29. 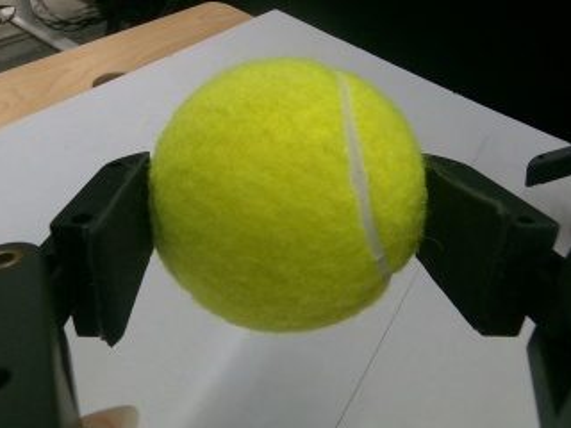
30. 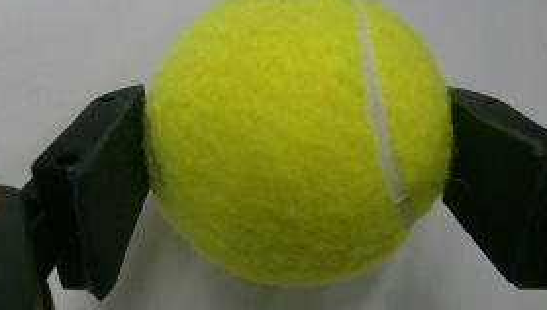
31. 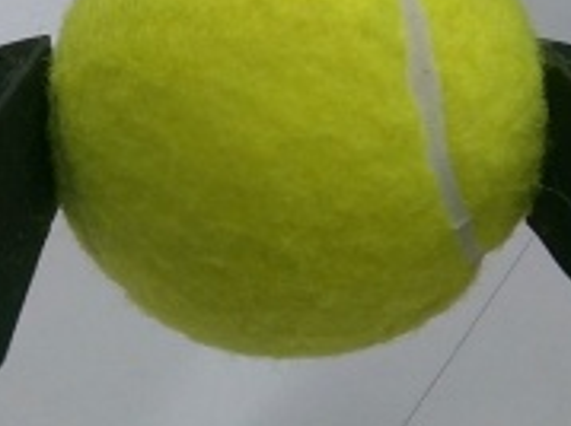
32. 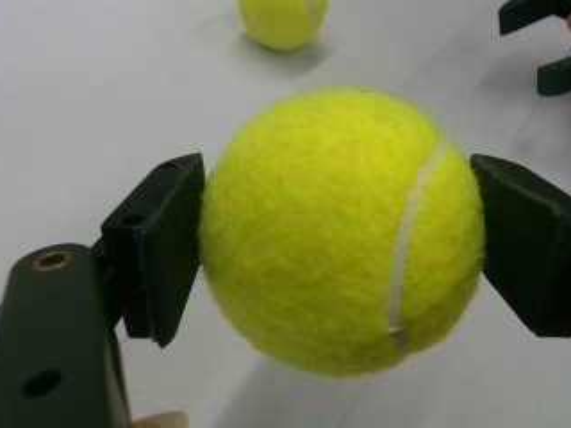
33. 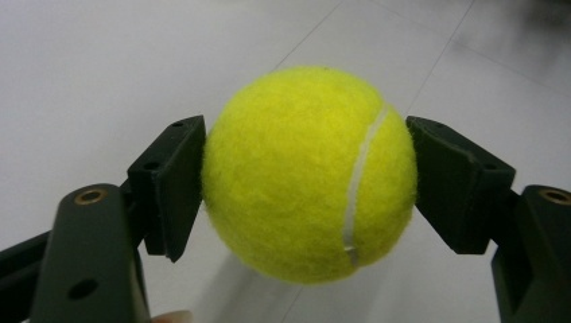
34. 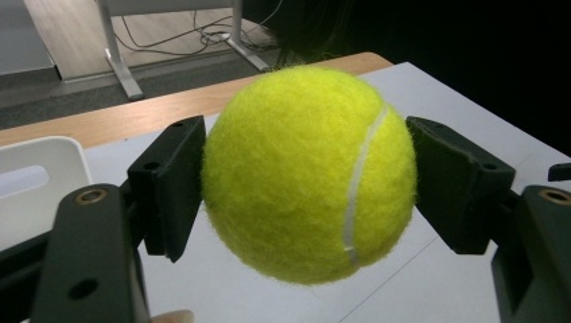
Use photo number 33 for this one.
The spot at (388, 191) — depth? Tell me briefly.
About 0.080 metres.
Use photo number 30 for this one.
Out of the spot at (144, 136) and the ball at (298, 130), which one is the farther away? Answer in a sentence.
My answer is the spot at (144, 136).
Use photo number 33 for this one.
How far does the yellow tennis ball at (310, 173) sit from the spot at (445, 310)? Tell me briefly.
Around 0.120 metres.
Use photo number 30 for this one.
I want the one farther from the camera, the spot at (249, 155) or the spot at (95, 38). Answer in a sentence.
That's the spot at (95, 38).
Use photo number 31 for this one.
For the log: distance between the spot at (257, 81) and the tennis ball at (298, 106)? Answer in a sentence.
My estimate is 0.006 metres.
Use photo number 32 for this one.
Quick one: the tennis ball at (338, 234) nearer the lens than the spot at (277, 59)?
Yep
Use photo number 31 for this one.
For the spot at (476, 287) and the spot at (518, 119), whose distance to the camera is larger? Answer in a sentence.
That's the spot at (476, 287).
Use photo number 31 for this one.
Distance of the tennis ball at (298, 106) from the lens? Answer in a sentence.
It's 0.079 metres away.
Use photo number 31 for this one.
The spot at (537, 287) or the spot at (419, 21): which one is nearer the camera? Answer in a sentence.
I'd say the spot at (419, 21).
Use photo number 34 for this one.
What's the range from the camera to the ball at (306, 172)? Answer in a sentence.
The depth is 0.075 metres.
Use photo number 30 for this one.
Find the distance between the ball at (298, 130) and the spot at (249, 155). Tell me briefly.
0.010 metres
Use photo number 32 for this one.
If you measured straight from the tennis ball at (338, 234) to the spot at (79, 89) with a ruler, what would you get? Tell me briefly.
Close to 0.245 metres.
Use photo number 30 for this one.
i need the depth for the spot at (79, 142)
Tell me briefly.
About 0.079 metres.
